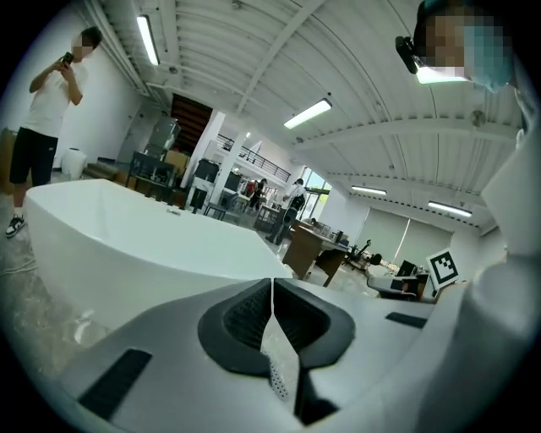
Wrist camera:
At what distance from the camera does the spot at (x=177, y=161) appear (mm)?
Around 2484 mm
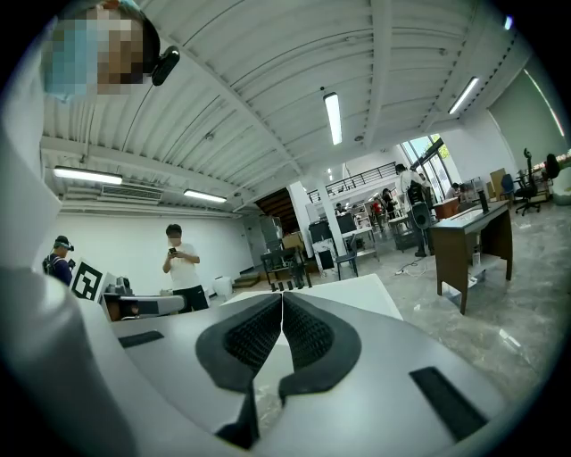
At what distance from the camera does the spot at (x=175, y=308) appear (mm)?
Around 160 mm
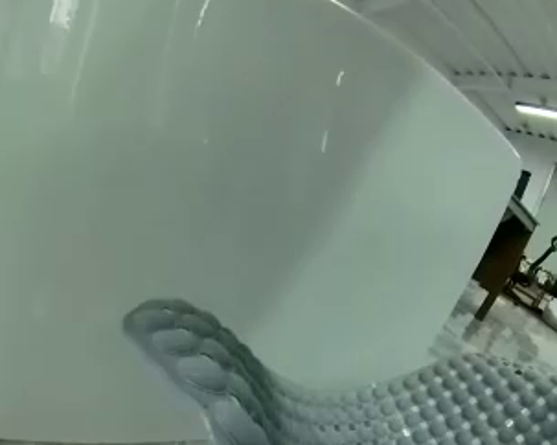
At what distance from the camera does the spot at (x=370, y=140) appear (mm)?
Around 279 mm
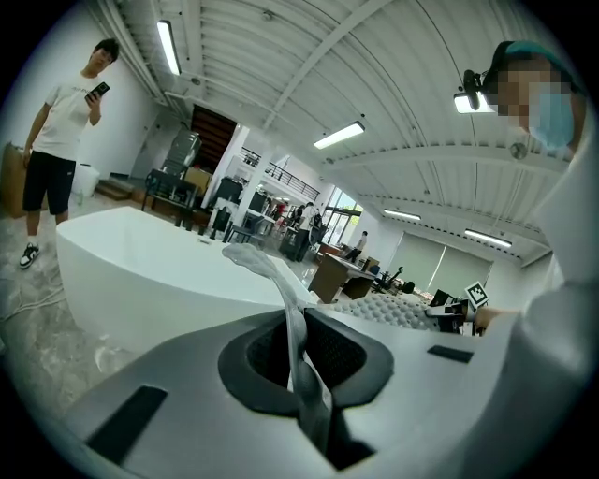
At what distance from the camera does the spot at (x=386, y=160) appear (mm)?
Around 2111 mm
